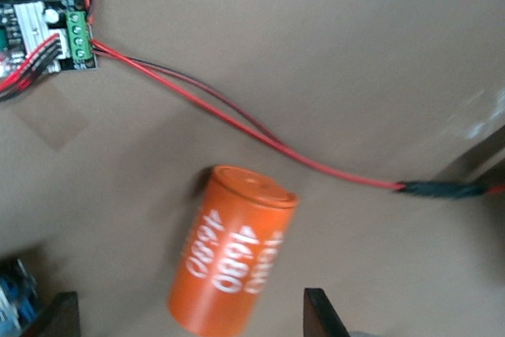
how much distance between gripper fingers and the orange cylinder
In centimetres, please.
2.9

